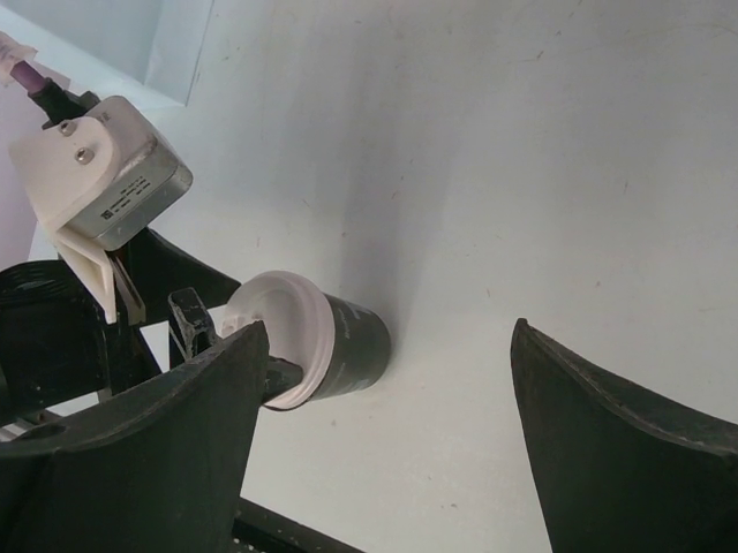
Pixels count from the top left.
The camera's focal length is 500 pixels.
1. If I'm looking through this camera, how far away is the surface at (x=226, y=288)?
A) 33 centimeters
B) 21 centimeters
A)
2. What is the direct line distance between the surface at (x=309, y=285) and the surface at (x=337, y=263)?
A) 12 centimeters
B) 37 centimeters
C) 21 centimeters
A)
3. How far is the surface at (x=337, y=263) from me, looking through this camera?
A) 177 centimeters
B) 44 centimeters
C) 89 centimeters
B)
4. What depth would a depth sensor at the camera report for the surface at (x=572, y=188)?
A) 34 centimeters
B) 50 centimeters
A)
5. Of the surface at (x=629, y=319) and the surface at (x=661, y=471), which one is farther from the camera?
A) the surface at (x=661, y=471)
B) the surface at (x=629, y=319)
B)
6. Camera-to-surface at (x=309, y=285) range?
A) 55 centimeters
B) 92 centimeters
C) 155 centimeters
D) 33 centimeters
D)
7. The surface at (x=572, y=188) from the surface at (x=459, y=220), distance?
A) 9 centimeters
B) 13 centimeters
A)
8. How far does the surface at (x=226, y=288) sit from the surface at (x=661, y=471)?
A) 30 centimeters
B) 18 centimeters
A)
